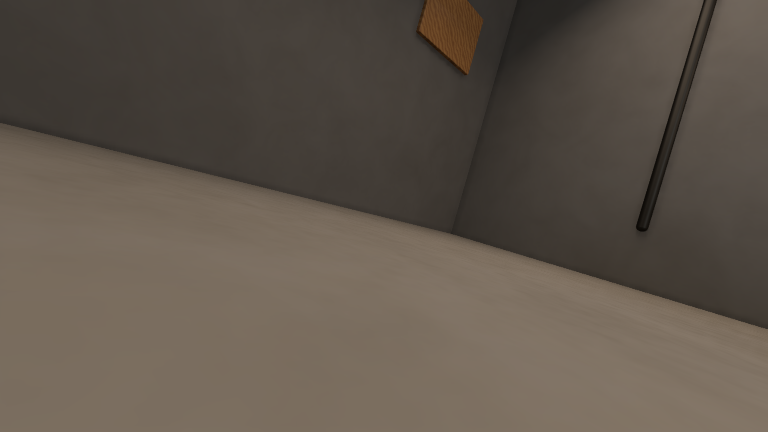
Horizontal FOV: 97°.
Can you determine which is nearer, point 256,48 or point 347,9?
point 256,48

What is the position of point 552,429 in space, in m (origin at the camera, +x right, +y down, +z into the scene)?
(0.084, 0.106, 0.168)

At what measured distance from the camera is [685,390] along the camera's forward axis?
29.7 cm

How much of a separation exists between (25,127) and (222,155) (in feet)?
2.355

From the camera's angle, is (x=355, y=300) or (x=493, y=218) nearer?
(x=355, y=300)

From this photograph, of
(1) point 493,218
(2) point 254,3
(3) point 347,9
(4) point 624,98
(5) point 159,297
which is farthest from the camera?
(1) point 493,218

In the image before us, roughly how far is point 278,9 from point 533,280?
6.093 ft

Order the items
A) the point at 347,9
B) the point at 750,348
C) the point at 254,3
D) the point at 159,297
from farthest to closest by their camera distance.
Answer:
the point at 347,9, the point at 254,3, the point at 750,348, the point at 159,297

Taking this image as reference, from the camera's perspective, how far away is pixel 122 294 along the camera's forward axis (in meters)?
0.184

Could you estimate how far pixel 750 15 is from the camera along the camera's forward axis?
213.0 centimetres

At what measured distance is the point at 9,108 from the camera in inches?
49.74

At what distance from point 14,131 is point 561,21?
11.835 feet

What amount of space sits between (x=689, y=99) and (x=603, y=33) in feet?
2.830

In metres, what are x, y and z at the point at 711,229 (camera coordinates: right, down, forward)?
(2.010, 0.083, 2.084)

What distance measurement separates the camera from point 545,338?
1.118 feet

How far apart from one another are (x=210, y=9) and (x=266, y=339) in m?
1.946

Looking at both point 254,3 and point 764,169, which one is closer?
point 254,3

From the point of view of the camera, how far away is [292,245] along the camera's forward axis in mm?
458

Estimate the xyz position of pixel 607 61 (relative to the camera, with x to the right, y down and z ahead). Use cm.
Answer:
(174.8, -120.9, 265.7)

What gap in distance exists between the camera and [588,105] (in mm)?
2698

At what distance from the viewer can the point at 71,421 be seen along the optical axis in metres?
0.098

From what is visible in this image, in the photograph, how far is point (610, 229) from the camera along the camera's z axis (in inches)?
96.44

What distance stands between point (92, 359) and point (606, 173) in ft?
9.854
